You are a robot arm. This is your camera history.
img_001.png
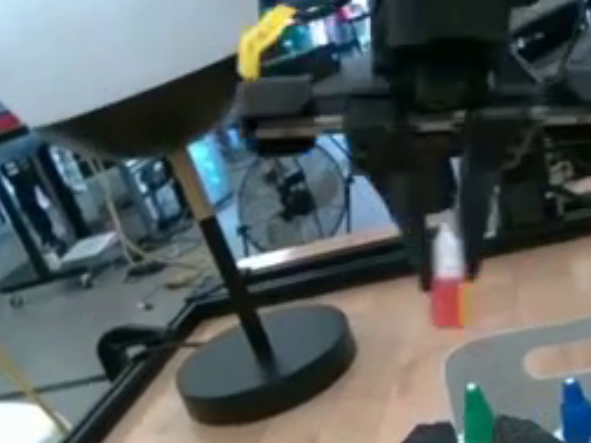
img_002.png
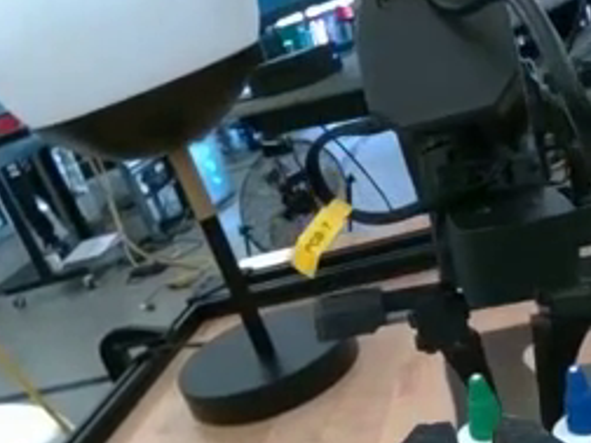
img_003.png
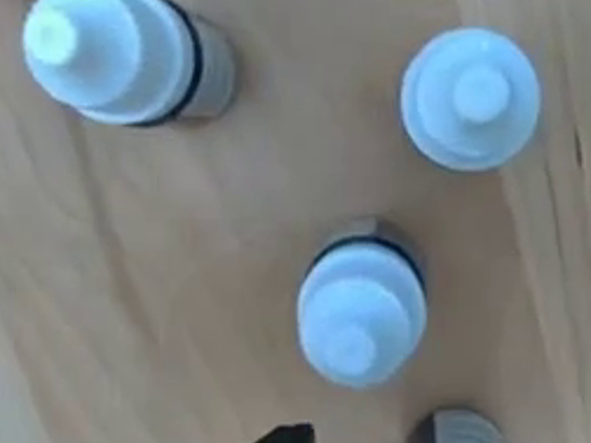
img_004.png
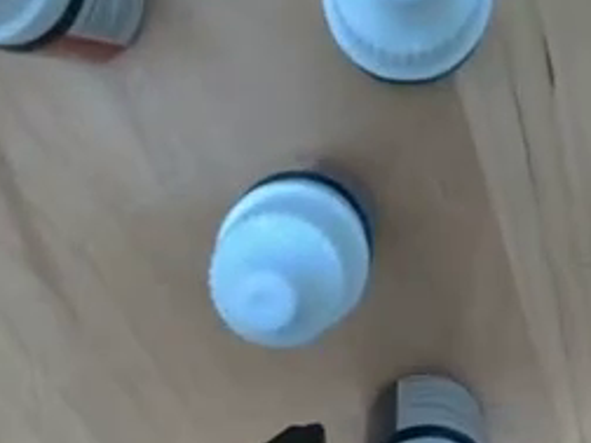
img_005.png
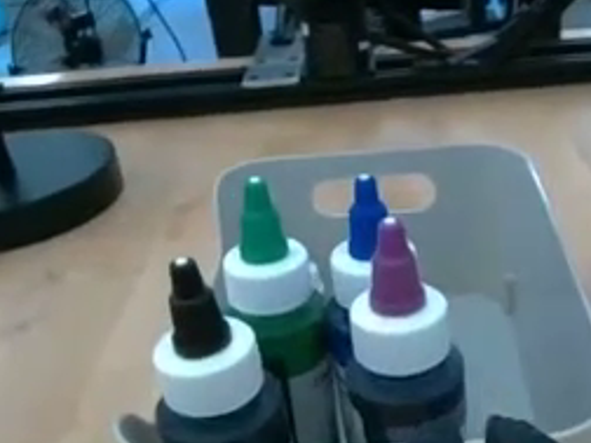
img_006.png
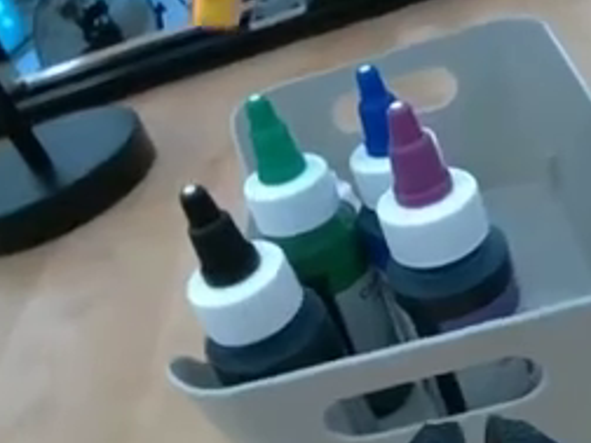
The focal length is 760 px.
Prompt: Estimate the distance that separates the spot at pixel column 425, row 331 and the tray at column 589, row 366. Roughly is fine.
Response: The distance is about 2 inches.

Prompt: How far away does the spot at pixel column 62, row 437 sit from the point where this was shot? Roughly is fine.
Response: Somewhere near 14 inches.

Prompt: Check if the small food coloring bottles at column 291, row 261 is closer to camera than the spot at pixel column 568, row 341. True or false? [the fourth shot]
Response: true

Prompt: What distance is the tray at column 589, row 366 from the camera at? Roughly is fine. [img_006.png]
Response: I'd say 7 inches.

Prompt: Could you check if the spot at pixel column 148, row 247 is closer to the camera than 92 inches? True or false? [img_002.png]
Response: false

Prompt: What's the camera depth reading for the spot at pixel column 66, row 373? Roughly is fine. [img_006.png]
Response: Close to 15 inches.

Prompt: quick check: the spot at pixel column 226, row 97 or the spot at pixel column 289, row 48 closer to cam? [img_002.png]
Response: Looks like the spot at pixel column 226, row 97.

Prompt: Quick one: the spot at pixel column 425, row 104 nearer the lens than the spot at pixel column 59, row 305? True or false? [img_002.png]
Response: true

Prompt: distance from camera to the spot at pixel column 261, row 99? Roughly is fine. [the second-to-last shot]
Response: I'd say 28 inches.

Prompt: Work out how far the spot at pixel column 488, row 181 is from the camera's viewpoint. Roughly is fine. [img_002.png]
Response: Roughly 12 inches.

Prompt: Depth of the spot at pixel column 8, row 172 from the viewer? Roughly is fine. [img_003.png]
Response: Depth: 6 inches.

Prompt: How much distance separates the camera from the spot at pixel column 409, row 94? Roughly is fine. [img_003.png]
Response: That's 4 inches.

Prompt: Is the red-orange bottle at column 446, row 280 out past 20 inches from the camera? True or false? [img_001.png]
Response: false

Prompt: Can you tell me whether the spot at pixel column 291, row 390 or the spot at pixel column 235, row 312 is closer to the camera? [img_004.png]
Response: The spot at pixel column 235, row 312 is the nearer one.

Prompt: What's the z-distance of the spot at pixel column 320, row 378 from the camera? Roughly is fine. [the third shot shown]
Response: The camera is 5 inches from the spot at pixel column 320, row 378.

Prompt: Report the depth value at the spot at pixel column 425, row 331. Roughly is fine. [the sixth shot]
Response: Depth: 8 inches.

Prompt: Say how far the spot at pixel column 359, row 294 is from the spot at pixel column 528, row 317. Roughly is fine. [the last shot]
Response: About 3 inches.

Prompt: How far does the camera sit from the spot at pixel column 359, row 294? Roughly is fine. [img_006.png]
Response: Approximately 10 inches.

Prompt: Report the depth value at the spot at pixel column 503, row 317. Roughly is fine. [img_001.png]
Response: Around 24 inches.

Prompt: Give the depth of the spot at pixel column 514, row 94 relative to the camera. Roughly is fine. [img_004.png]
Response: 4 inches from the camera.

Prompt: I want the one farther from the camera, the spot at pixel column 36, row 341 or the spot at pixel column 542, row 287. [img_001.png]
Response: My answer is the spot at pixel column 36, row 341.

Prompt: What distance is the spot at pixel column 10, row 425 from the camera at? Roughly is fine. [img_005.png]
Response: Close to 14 inches.

